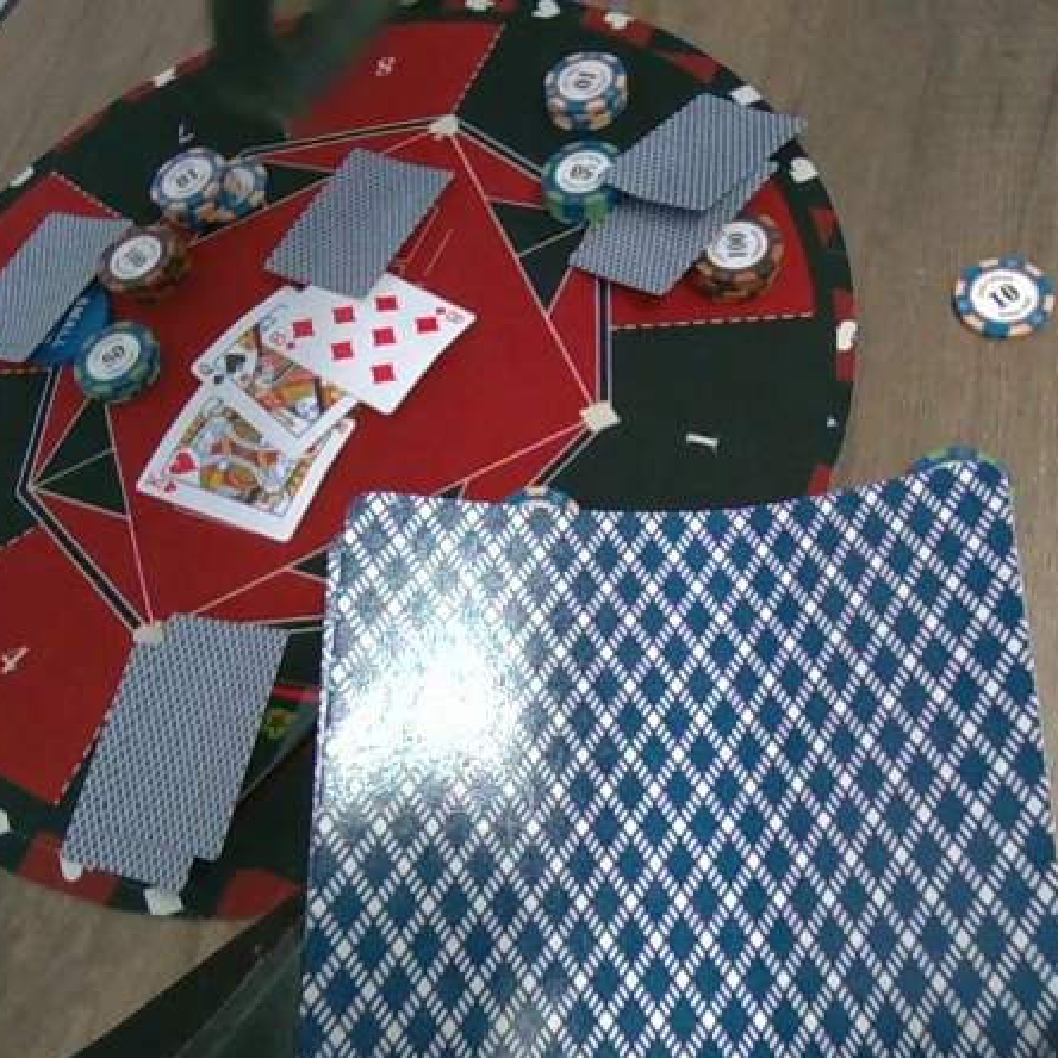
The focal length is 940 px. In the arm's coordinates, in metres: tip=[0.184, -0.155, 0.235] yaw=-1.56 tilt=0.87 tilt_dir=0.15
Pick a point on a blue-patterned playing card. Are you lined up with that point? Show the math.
Blue-patterned playing card: pixel (685, 859)
Spot straight below the gripper: (670, 920)
Offset right in the picture ≈ 0.005 m
Offset up in the picture ≈ 0.002 m
Picture right, in the arm's axes = (cos(yaw), sin(yaw)) = (cos(-1.56), sin(-1.56)) = (0.011, -1.000)
Picture up, in the arm's axes = (-sin(yaw), cos(yaw)) = (1.000, 0.011)
Move = offset right × picture right + offset up × picture up = 0.005 × (0.011, -1.000) + 0.002 × (1.000, 0.011) = (0.002, -0.005) m
Target = tip + move = (0.184, -0.155) + (0.002, -0.005) = (0.186, -0.160) m
Distance to move = √(0.002² + (-0.005)²) = 0.005 m
Lined up (within 0.02 m)? 0.005 < 0.02, so yes
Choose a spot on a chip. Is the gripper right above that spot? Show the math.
Chip: pixel (1002, 299)
Spot straight below the gripper: (670, 920)
Offset right in the picture ≈ 0.106 m
Offset up in the picture ≈ 0.258 m
Picture right, in the arm's axes = (cos(yaw), sin(yaw)) = (cos(-1.56), sin(-1.56)) = (0.011, -1.000)
Picture up, in the arm's axes = (-sin(yaw), cos(yaw)) = (1.000, 0.011)
Move = offset right × picture right + offset up × picture up = 0.106 × (0.011, -1.000) + 0.258 × (1.000, 0.011) = (0.259, -0.103) m
Target = tip + move = (0.184, -0.155) + (0.259, -0.103) = (0.443, -0.258) m
Distance to move = √(0.259² + (-0.103)²) = 0.279 m
Lined up (within 0.02 m)? 0.279 ≥ 0.02, so no
